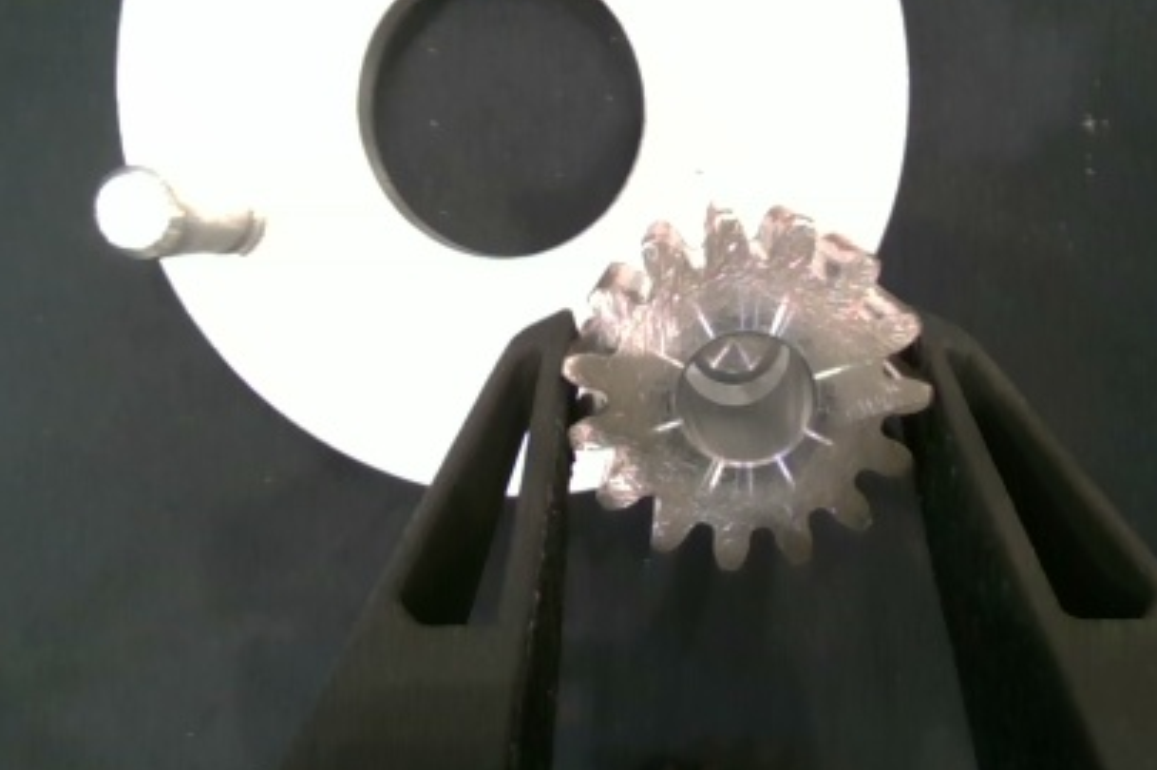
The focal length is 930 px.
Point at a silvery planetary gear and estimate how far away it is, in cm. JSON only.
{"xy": [739, 340], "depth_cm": 10.4}
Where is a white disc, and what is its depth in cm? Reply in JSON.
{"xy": [360, 320], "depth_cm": 16.9}
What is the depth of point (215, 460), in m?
0.184
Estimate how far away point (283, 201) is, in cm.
16.6
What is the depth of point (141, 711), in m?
0.196
